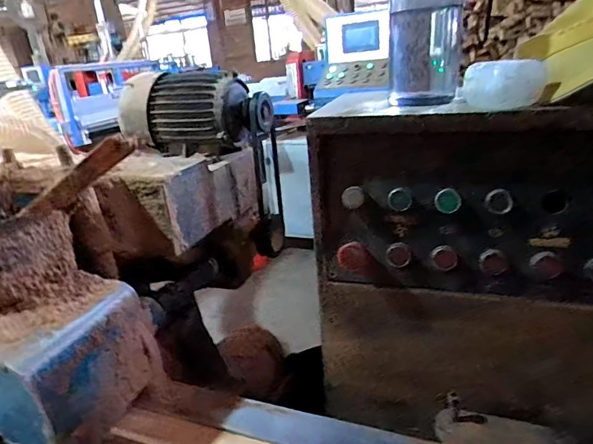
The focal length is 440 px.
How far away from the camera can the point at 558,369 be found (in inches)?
23.75

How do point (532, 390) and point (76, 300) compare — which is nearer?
point (76, 300)

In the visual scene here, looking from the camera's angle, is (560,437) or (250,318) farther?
(250,318)

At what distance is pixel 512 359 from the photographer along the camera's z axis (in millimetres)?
616

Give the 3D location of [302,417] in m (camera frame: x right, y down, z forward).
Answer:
(0.008, 0.273, 0.612)

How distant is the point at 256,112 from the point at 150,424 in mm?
561

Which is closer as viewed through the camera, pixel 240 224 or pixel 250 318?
pixel 240 224

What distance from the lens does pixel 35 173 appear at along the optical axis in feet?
2.167

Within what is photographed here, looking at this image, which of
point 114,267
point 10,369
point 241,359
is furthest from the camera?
point 241,359

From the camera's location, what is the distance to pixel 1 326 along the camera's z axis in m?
0.516

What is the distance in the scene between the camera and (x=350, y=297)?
60.7 cm

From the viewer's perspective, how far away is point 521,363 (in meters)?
0.614

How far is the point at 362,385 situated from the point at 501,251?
0.963 ft

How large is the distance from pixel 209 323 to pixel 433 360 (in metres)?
1.827

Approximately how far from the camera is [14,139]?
3.862 ft

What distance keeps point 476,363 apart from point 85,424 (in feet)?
1.721

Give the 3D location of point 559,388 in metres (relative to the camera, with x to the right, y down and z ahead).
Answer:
(0.363, 0.231, 0.619)

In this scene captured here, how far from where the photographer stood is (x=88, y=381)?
1.752 feet

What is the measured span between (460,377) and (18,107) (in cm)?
162.3

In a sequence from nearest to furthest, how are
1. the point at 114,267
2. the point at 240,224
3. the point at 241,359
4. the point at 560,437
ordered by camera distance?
1. the point at 560,437
2. the point at 114,267
3. the point at 240,224
4. the point at 241,359

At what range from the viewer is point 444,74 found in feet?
1.622

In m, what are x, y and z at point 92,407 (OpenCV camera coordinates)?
(-0.257, 0.234, 0.544)

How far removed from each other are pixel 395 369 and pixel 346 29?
205.2cm
